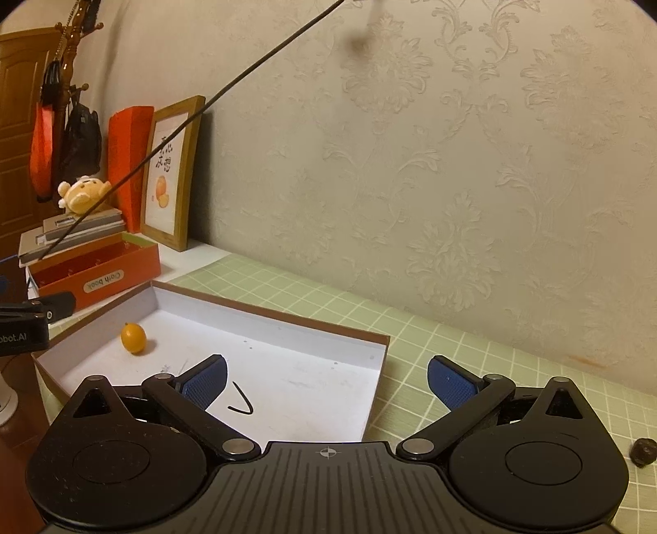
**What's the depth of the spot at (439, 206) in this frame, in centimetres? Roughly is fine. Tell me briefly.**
The range from the camera to the spot at (439, 206) is 39 cm.

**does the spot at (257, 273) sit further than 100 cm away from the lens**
no

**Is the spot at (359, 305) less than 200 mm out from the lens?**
no

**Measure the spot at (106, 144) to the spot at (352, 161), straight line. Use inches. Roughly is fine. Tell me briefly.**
A string stretched from the spot at (106, 144) to the spot at (352, 161) would measure 47 in.

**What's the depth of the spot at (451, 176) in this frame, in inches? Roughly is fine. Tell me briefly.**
From the viewpoint of this photo, the spot at (451, 176) is 14 in away.

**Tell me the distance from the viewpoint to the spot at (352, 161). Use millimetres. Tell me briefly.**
Measured from the camera, the spot at (352, 161) is 437 mm away.

